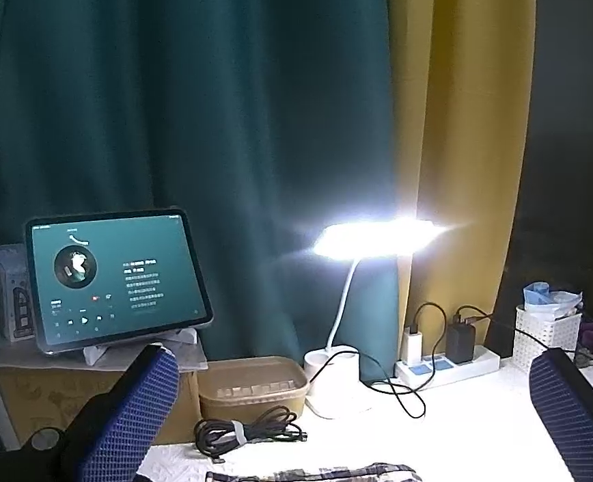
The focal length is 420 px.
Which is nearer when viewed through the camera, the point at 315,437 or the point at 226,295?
the point at 315,437

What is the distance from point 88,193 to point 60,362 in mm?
264

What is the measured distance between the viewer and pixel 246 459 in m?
0.489

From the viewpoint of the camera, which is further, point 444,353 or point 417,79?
point 444,353

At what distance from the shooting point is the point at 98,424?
0.078m

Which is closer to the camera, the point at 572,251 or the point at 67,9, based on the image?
the point at 67,9

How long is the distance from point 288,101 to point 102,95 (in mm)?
282

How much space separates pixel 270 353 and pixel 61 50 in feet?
1.895

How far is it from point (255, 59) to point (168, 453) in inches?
21.43

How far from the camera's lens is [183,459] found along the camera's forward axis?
47.6cm

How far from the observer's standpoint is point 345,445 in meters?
0.517

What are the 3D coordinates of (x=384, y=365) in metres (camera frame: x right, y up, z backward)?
(0.146, -0.212, -0.677)

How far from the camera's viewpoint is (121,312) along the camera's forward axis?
501mm

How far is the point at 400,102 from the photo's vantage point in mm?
511

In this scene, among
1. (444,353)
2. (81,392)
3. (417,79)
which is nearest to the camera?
(81,392)

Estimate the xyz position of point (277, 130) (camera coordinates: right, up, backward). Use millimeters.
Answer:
(-29, 152, -568)

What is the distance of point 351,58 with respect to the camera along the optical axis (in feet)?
1.609

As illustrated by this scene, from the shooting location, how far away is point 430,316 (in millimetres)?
698

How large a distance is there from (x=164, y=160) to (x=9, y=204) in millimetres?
265

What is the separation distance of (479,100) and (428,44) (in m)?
0.141

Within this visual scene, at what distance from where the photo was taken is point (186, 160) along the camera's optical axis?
0.578 meters

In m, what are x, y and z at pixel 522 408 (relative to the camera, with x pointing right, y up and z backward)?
(0.347, -0.270, -0.551)

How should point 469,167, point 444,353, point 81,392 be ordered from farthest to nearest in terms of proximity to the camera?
point 444,353
point 469,167
point 81,392
